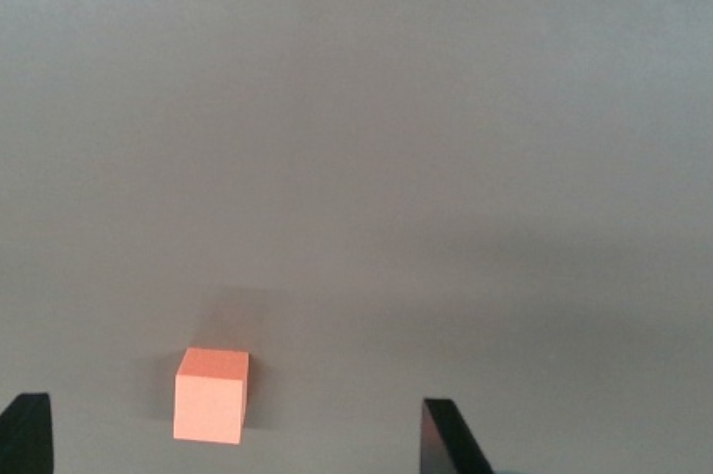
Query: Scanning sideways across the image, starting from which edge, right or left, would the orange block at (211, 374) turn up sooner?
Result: left
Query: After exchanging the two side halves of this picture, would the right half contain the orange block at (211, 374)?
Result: yes
